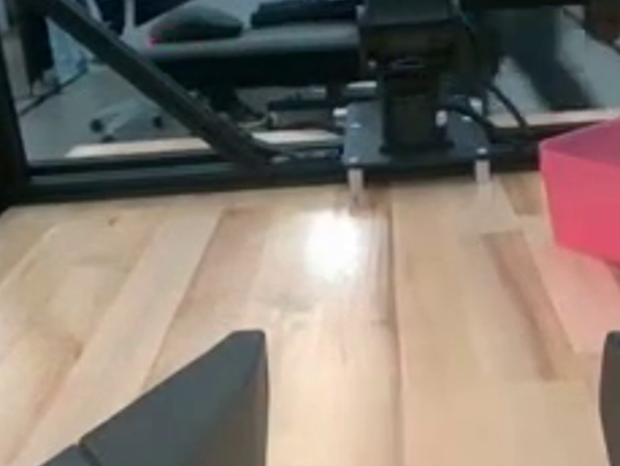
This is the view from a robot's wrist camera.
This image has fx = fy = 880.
(1) From where this photo was taken, how far away is the surface at 523,218?
[A] 640 mm [B] 2087 mm [C] 1156 mm [D] 355 mm
Solution: [A] 640 mm
(2) From where this photo was taken, how far away is the surface at 613,144?
[A] 302 mm [B] 433 mm [C] 620 mm
Solution: [C] 620 mm
(3) From where this photo was taken, how far away is the surface at 41,172?
[A] 811 mm [B] 1228 mm
Solution: [A] 811 mm
(4) From where this photo was taken, how far away is the surface at 263,9?
[A] 1184 mm [B] 4464 mm [C] 2299 mm
Solution: [A] 1184 mm
(5) From where this photo was taken, how far away is the surface at 177,296?
[A] 577 mm [B] 817 mm
Solution: [A] 577 mm
